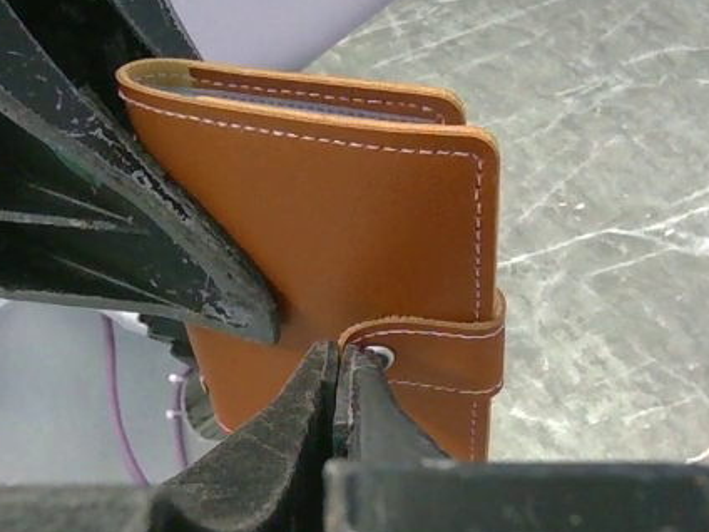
The spot at x=499, y=420 sits fifty centimetres from the camera.
The segment joining the spot at x=121, y=194 and the spot at x=499, y=420 has a length of forty centimetres.
The depth at the spot at x=540, y=225 is fifty-four centimetres.
The distance from the spot at x=383, y=491 to the spot at x=509, y=218 is fifty-four centimetres.
The distance between the lens and the spot at x=121, y=194 is fifteen centimetres.
The spot at x=509, y=218 sits fifty-six centimetres from the camera.
Seen from the camera, of the spot at x=383, y=491 and the spot at x=417, y=2 the further one is the spot at x=417, y=2.
